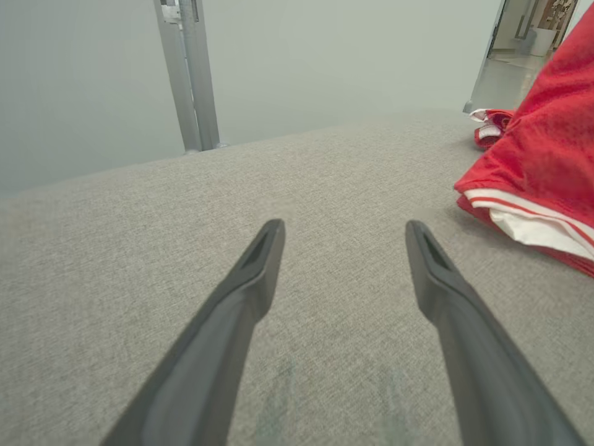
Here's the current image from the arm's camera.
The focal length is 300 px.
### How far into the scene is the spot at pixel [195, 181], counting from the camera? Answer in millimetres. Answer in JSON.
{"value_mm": 288}

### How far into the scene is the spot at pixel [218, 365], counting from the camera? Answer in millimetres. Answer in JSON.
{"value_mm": 66}

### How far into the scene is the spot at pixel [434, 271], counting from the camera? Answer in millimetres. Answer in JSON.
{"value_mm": 77}

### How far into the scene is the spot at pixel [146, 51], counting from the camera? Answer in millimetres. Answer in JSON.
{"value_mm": 513}

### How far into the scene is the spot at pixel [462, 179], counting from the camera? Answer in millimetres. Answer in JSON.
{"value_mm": 230}

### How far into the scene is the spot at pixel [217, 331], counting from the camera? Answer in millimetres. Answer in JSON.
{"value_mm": 70}

